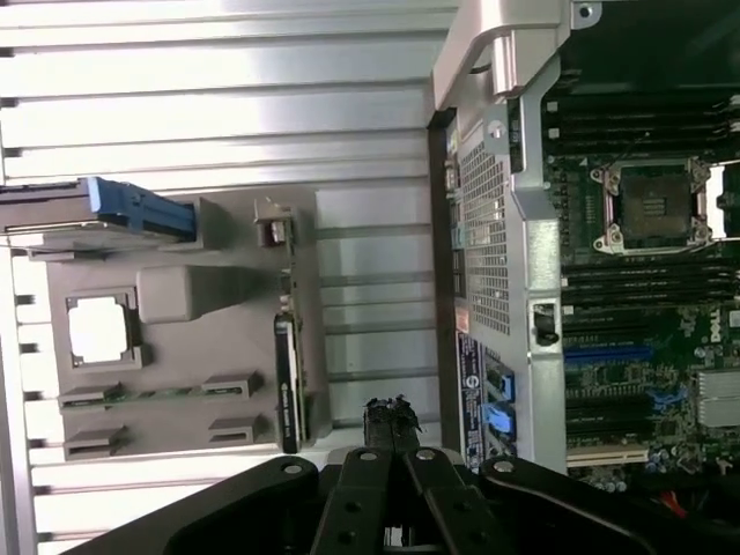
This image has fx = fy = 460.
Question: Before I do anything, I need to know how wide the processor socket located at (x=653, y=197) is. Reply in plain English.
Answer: Approximately 82 millimetres.

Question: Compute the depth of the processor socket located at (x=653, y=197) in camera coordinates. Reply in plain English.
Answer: 361 millimetres from the camera.

